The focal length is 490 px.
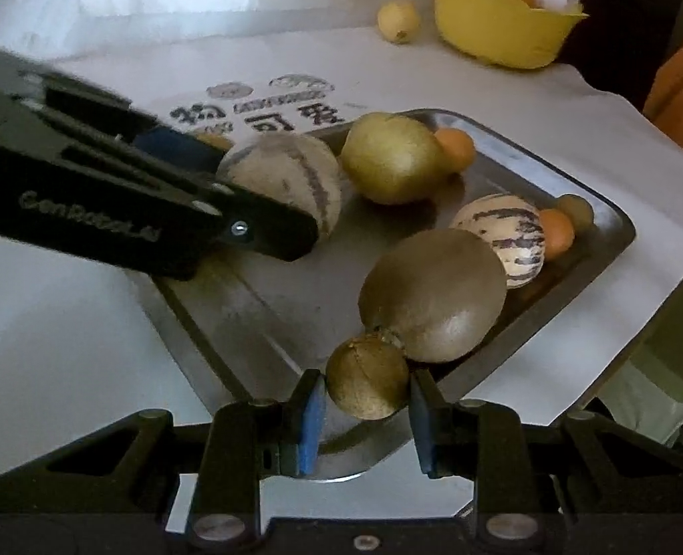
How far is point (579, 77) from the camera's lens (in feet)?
1.94

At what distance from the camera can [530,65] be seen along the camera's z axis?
1.788ft

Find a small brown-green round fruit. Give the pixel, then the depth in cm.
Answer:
(367,380), 13.9 cm

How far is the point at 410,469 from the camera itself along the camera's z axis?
17.9cm

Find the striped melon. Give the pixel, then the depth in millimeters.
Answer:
[287,179], 175 millimeters

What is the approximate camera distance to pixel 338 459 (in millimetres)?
163

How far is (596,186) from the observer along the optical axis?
1.188ft

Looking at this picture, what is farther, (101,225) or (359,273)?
(359,273)

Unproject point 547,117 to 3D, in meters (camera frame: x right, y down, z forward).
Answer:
(0.210, -0.164, 0.466)

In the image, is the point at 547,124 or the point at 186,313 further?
the point at 547,124

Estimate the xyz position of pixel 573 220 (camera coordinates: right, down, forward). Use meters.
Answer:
(0.146, -0.036, 0.292)

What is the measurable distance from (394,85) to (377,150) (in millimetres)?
220

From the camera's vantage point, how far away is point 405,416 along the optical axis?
0.18 metres

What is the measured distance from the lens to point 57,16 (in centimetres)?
37.6

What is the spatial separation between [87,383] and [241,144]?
116 millimetres

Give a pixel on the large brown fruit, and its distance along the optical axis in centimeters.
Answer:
(434,293), 19.1 centimeters

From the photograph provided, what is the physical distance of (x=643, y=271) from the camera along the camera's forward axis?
292 mm

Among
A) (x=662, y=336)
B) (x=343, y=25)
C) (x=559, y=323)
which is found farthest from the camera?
(x=662, y=336)

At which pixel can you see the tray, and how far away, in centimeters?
(601,216), 31.6 centimeters

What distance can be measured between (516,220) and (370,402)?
5.02 inches

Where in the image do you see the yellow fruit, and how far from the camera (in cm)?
[395,159], 27.5 cm

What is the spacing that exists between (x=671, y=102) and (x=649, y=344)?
419mm
